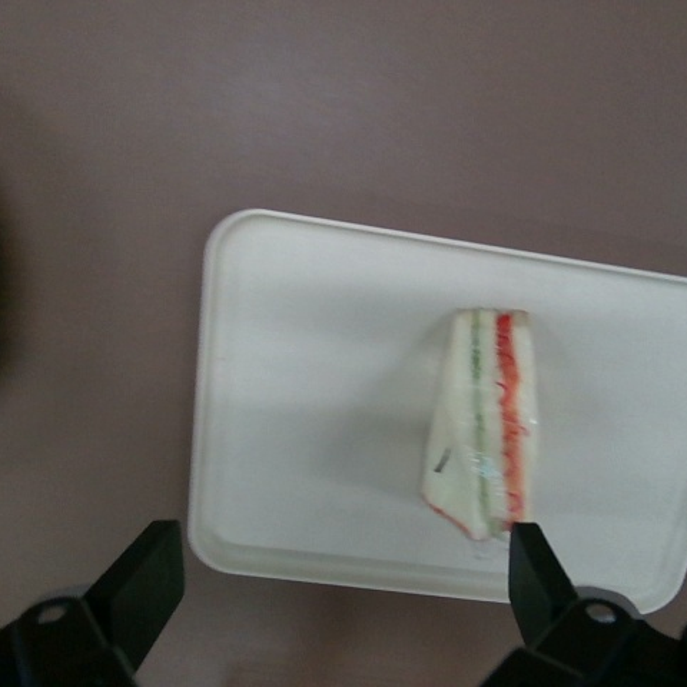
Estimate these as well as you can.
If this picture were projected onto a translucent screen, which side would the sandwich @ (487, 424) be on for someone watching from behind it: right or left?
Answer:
left
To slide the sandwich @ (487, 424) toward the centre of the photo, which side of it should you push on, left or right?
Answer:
right
